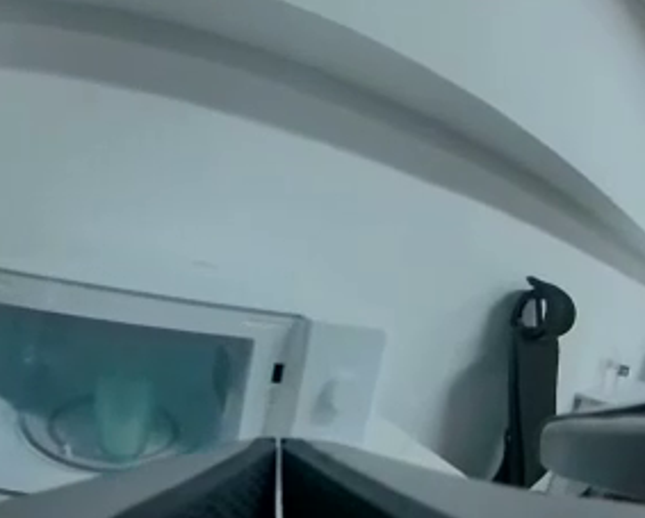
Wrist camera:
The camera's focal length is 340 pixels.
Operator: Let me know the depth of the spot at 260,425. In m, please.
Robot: roughly 0.345 m
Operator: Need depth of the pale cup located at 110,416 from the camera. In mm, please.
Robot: roughly 307 mm
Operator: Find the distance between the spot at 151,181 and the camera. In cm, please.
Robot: roughly 53.1 cm
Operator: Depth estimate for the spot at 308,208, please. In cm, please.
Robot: roughly 66.1 cm
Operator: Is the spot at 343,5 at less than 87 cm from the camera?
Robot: yes
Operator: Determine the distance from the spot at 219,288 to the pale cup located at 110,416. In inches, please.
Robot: roughly 12.2 in
